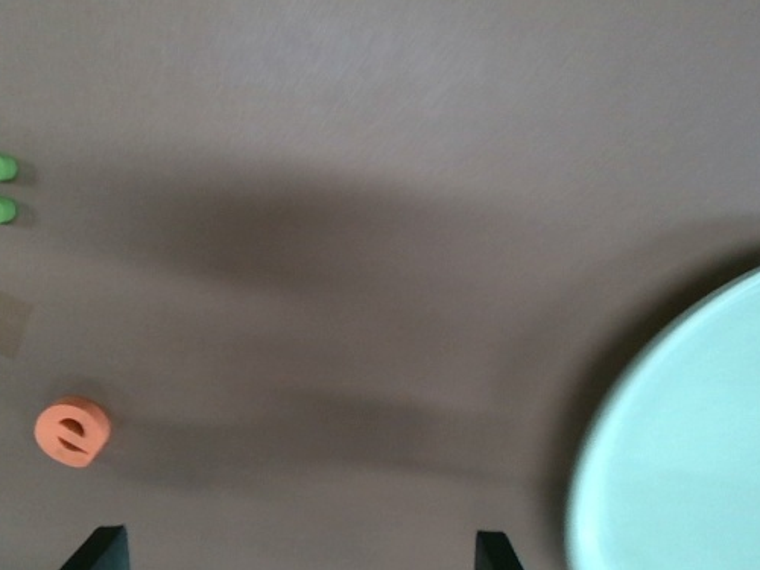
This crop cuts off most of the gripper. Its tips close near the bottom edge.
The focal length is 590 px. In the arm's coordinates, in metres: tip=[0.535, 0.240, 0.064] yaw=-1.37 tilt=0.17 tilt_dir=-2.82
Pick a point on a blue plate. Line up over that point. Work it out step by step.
Blue plate: pixel (698, 502)
Going straight down, the gripper lands at: (312, 429)
Error right in the image: about 0.159 m
Error up in the image: about -0.035 m
Image right, in the arm's axes = (cos(yaw), sin(yaw)) = (cos(-1.37), sin(-1.37)) = (0.199, -0.980)
Image up, in the arm's axes = (-sin(yaw), cos(yaw)) = (0.980, 0.199)
Move = error right * image right + error up * image up = 0.159 * (0.199, -0.980) + (-0.035) * (0.980, 0.199) = (-0.003, -0.163) m
Target = tip + move = (0.535, 0.240) + (-0.003, -0.163) = (0.532, 0.077) m
Distance to move = sqrt((-0.003)^2 + (-0.163)^2) = 0.163 m
Lined up to begin with (within 0.02 m)? 0.163 >= 0.02, so no
